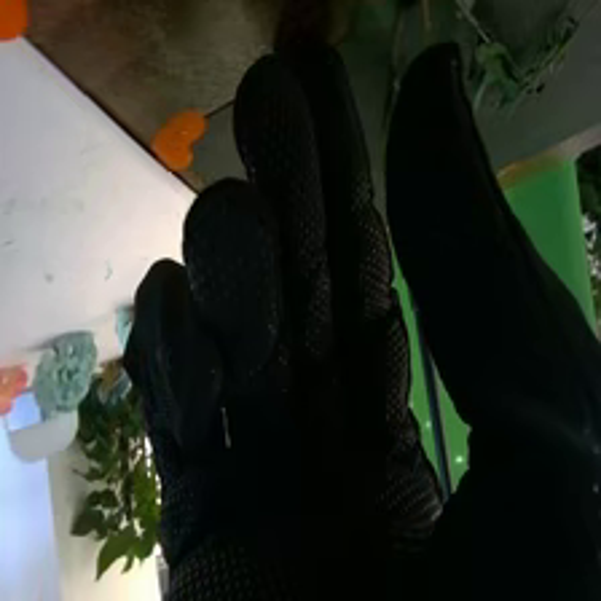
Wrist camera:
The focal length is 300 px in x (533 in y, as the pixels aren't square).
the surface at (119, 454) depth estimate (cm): 290
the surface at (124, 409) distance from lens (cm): 292
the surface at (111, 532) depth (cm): 291
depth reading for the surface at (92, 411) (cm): 287
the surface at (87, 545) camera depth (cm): 278
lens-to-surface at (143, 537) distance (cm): 294
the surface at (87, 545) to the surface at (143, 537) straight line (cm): 47
